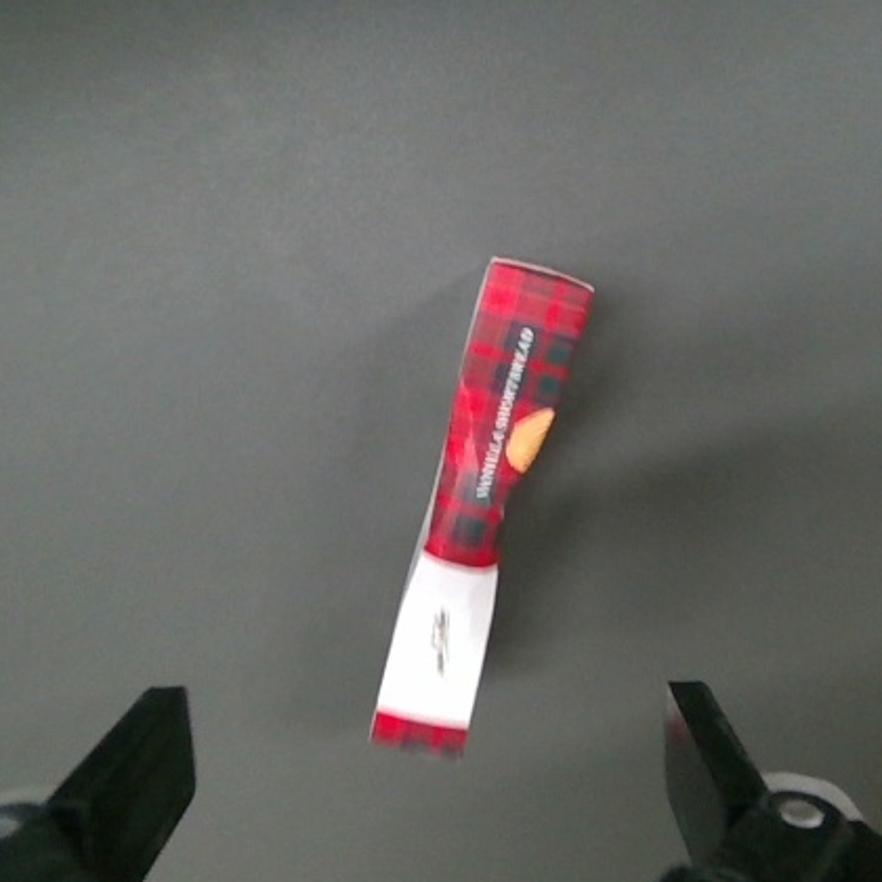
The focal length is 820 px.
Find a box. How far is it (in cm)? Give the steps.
Pixel: (481, 502)
Endpoints: (408, 745), (544, 269)
Size in the image = sqrt((544 - 408)^2 + (745 - 269)^2) = 495 px
Real size: about 20.8 cm
Distance = focal length * real size / size in the image = 820 * 20.8 / 495 = 34.5 cm
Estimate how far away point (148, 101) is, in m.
0.388
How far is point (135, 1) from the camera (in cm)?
37.9
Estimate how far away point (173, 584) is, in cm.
43.8
